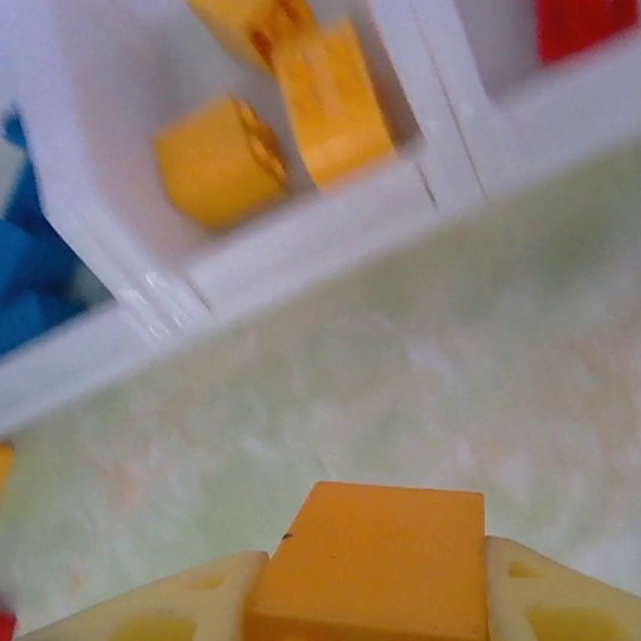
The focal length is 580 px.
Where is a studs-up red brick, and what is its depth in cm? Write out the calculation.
Position in the image: (574, 21)
Edges: (539, 28), (626, 28)
Span in the image = 626 − 539 = 87 px
True span ≈ 2.8 cm
Depth = focal length × true span / span in the image = 580 × 2.8 / 87 = 18.7 cm
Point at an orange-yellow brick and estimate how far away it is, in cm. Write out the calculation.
Position in the image: (366, 603)
Edges: (250, 594), (485, 594)
Span in the image = 485 − 250 = 235 px
True span ≈ 3.0 cm
Depth = focal length × true span / span in the image = 580 × 3.0 / 235 = 7.4 cm
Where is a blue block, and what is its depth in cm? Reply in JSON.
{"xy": [36, 313], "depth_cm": 24.4}
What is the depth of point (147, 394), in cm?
26.1
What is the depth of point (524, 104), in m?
0.176
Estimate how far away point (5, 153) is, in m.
0.308
